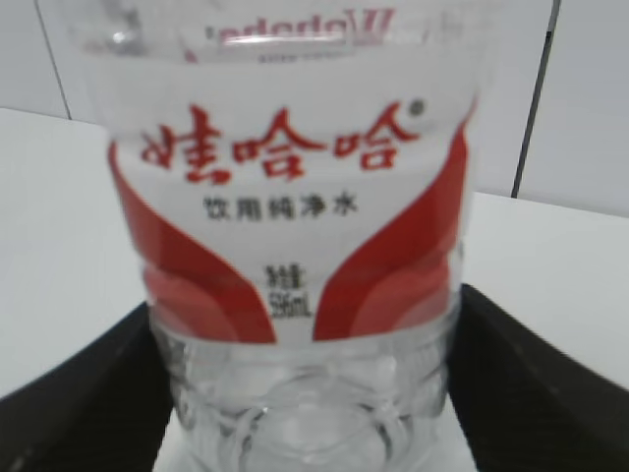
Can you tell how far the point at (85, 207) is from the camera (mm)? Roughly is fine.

Looks like 332mm.

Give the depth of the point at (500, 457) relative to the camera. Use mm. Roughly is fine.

Depth: 88mm.

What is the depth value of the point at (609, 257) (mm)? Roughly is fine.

It's roughly 266mm from the lens.

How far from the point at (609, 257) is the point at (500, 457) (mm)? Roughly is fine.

Straight line: 220mm.

